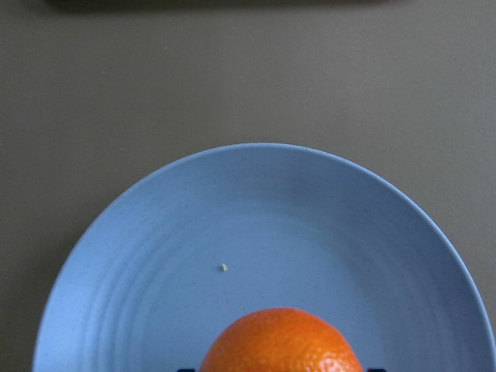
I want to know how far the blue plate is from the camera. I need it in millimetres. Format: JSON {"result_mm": 214}
